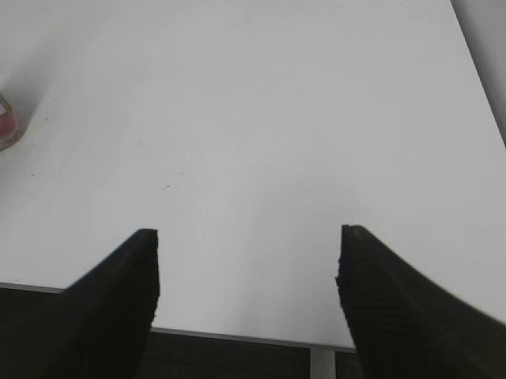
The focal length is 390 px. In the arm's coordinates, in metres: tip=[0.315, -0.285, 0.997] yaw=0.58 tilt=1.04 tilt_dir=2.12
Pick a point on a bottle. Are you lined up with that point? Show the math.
Bottle: pixel (11, 132)
Spot straight below the gripper: (233, 372)
Error right in the picture: about -0.229 m
Error up in the picture: about 0.222 m
Picture right, in the arm's axes = (cos(yaw), sin(yaw)) = (cos(0.58), sin(0.58)) = (0.836, 0.548)
Picture up, in the arm's axes = (-sin(yaw), cos(yaw)) = (-0.548, 0.836)
Move = error right * picture right + error up * picture up = -0.229 * (0.836, 0.548) + 0.222 * (-0.548, 0.836) = (-0.313, 0.060) m
New position = tip + move = (0.315, -0.285) + (-0.313, 0.060) = (0.002, -0.225) m
Distance to move = sqrt((-0.313)^2 + 0.060^2) = 0.319 m
Lined up (within 0.02 m)? 0.319 >= 0.02, so no
